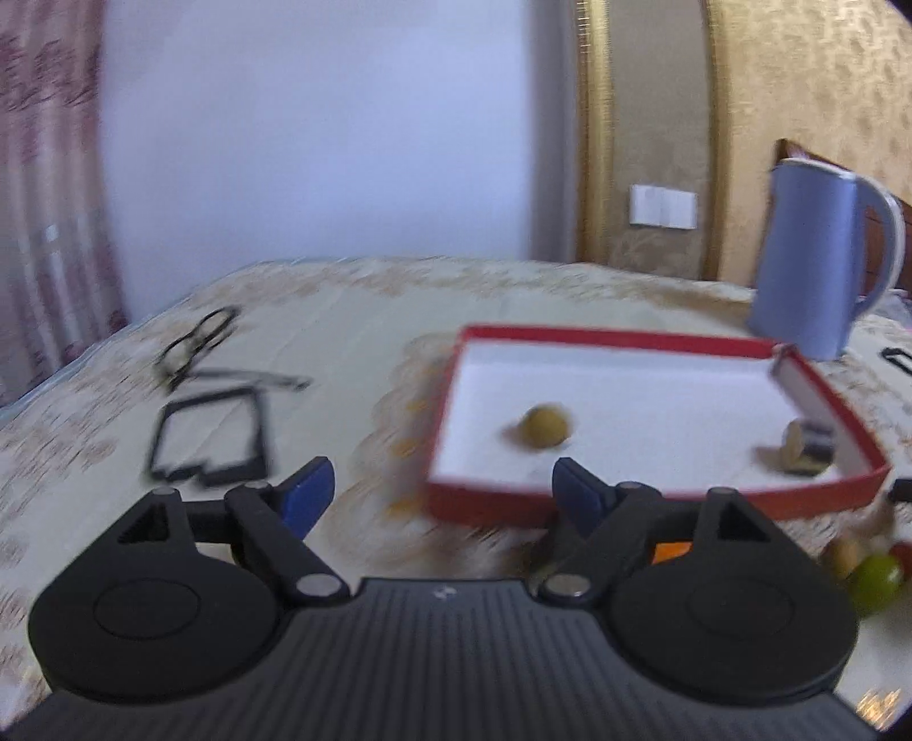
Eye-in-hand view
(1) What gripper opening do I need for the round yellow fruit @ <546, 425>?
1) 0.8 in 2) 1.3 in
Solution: 2) 1.3 in
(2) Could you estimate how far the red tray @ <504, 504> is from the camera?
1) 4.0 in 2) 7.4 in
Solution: 2) 7.4 in
